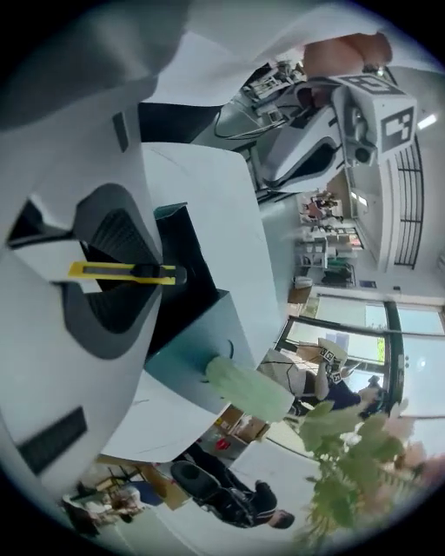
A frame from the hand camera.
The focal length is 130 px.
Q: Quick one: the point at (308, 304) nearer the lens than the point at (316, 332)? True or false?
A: False
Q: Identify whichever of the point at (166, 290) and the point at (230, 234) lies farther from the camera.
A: The point at (230, 234) is further away.
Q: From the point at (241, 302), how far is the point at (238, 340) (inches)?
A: The distance is about 4.8 inches.
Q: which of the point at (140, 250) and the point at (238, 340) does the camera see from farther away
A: The more distant is the point at (238, 340).
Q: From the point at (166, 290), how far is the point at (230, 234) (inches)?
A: Roughly 7.4 inches in a straight line.
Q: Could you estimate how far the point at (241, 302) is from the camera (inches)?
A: Roughly 13.6 inches from the viewpoint.
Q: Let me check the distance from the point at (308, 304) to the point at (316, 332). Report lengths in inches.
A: Looks like 33.6 inches.
